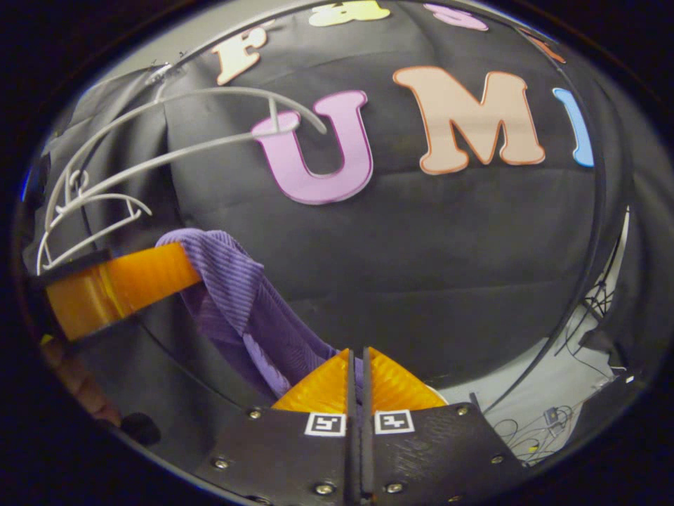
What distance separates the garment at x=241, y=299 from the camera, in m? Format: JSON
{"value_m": 0.134}

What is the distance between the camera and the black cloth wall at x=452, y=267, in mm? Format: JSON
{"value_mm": 524}

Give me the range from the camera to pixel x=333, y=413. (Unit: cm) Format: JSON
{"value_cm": 7.0}

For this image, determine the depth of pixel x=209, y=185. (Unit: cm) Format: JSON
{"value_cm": 53.9}

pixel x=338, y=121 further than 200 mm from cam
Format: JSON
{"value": true}

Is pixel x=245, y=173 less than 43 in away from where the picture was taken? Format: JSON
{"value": true}

